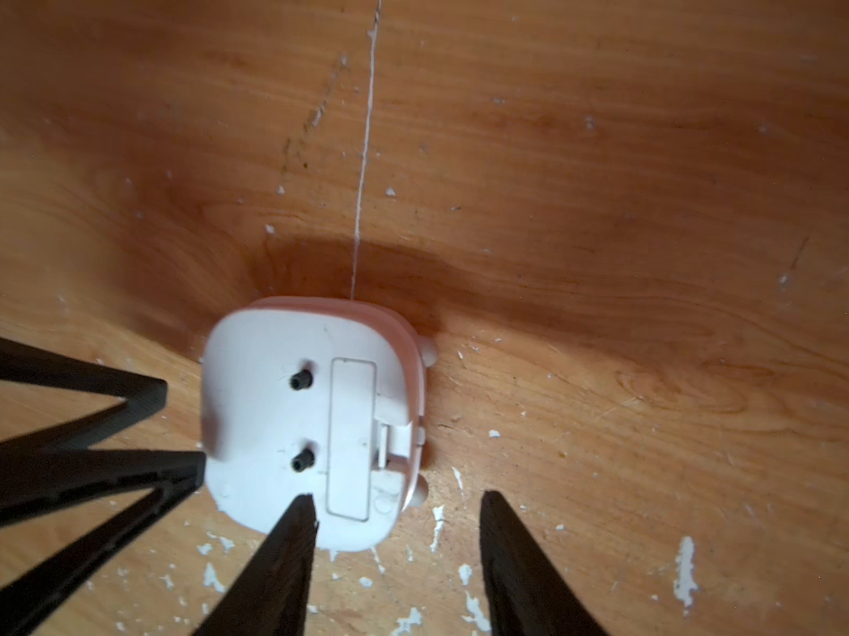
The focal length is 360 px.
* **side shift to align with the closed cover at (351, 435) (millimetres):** 19 to the left
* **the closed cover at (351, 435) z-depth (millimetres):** 136
